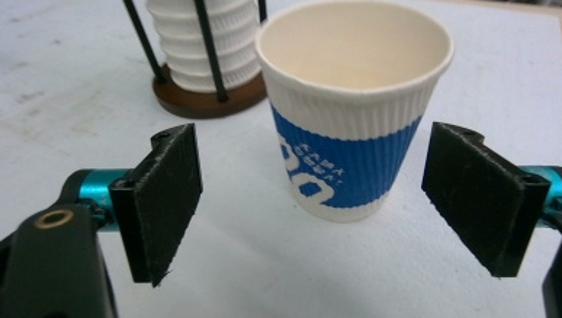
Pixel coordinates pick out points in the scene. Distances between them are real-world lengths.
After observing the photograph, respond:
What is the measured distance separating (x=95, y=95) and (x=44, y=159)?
0.256ft

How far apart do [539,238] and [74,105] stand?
13.32 inches

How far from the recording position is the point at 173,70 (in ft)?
0.803

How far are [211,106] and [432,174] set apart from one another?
0.569ft

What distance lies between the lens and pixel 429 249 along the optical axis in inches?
6.19

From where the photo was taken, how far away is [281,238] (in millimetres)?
168

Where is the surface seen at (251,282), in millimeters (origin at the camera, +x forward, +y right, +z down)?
(153, -14, 60)

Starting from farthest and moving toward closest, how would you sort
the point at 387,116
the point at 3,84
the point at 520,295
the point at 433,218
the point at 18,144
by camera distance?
the point at 3,84, the point at 18,144, the point at 433,218, the point at 520,295, the point at 387,116

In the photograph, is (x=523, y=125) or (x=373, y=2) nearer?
(x=373, y=2)

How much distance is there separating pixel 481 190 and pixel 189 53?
203 mm

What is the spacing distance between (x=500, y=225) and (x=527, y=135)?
0.584ft

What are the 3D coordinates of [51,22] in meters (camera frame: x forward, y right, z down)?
(0.408, -0.294, -0.175)

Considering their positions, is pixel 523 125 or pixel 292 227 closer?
pixel 292 227

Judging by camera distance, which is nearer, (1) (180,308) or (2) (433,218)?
(1) (180,308)

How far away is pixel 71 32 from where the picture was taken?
0.381 m

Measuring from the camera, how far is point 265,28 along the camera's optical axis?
13.5cm

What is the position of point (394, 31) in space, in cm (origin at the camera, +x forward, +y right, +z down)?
(14.5, 5.3, -5.9)

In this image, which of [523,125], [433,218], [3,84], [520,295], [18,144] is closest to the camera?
[520,295]

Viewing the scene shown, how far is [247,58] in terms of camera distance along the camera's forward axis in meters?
0.242

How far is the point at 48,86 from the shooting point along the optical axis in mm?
295

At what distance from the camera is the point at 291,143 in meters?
0.137

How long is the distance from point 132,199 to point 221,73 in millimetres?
168

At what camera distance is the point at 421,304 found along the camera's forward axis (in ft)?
0.457
